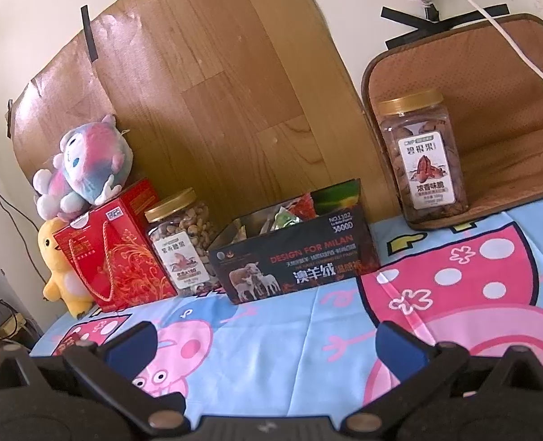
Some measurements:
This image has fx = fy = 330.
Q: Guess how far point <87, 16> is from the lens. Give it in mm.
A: 495 mm
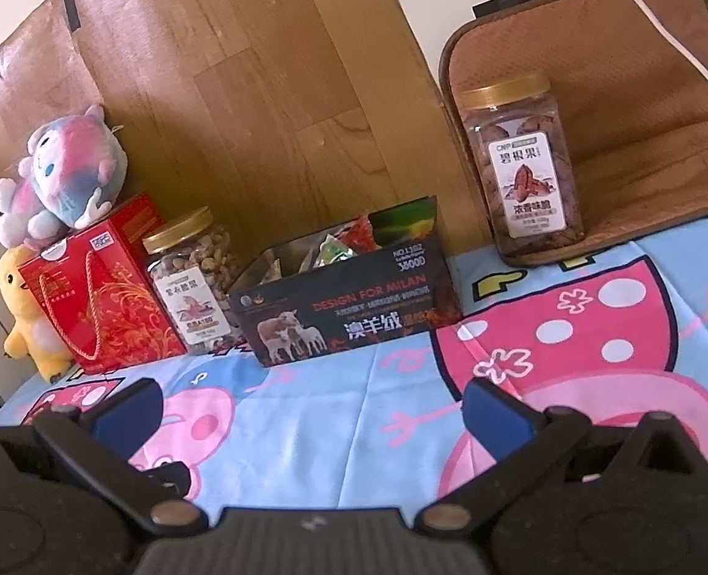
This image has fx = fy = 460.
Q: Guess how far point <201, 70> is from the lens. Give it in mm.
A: 492 mm
